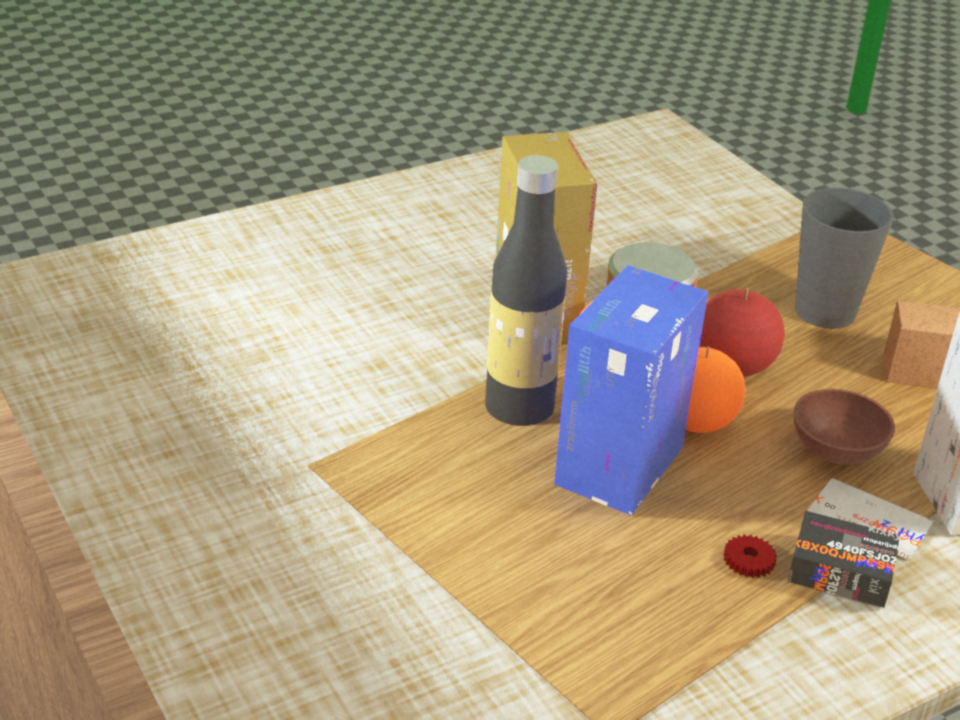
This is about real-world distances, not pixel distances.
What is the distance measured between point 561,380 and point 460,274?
192 mm

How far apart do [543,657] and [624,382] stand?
208 millimetres

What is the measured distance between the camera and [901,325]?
125.4 cm

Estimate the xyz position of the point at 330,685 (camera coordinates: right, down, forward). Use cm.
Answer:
(-10.1, 22.0, 97.8)

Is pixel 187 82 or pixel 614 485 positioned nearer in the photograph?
pixel 614 485

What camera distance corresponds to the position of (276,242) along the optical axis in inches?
56.47

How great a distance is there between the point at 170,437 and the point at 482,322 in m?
0.314

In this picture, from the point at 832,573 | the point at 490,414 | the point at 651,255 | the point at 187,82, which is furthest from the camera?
the point at 187,82

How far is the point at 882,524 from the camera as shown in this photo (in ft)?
3.709

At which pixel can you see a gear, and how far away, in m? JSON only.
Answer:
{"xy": [746, 563], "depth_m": 1.078}

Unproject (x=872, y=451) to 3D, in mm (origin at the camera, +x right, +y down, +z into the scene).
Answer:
(315, 73, 1159)

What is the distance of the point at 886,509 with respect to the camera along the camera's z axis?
3.757 feet

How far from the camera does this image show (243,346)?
1.290 meters

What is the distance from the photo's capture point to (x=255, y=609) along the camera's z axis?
3.384 feet

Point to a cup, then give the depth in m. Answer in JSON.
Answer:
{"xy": [838, 253], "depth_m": 1.293}

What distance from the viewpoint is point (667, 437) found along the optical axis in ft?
3.751

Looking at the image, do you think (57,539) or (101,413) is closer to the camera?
(57,539)

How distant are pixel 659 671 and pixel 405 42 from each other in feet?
10.075

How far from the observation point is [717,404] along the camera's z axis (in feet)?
3.854
